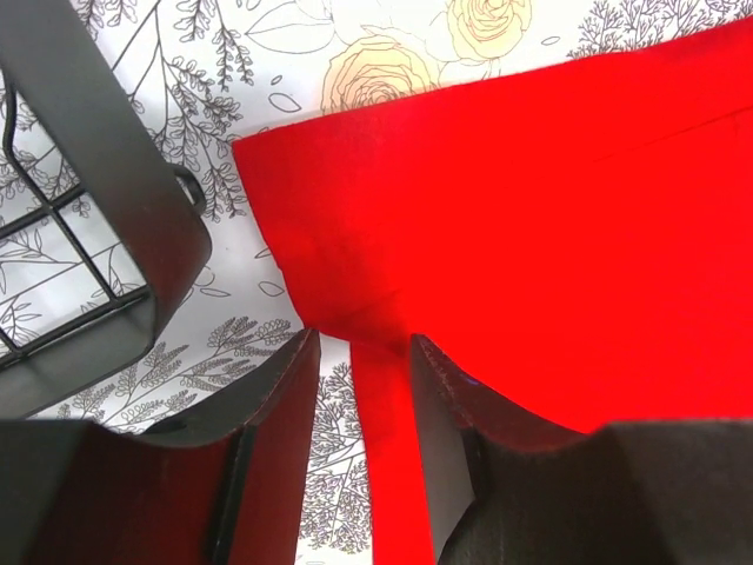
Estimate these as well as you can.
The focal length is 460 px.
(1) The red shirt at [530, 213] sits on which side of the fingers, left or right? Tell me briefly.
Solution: Right, as far as I can tell.
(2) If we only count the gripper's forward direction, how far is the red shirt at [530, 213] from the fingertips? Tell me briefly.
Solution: 4.1 centimeters more.
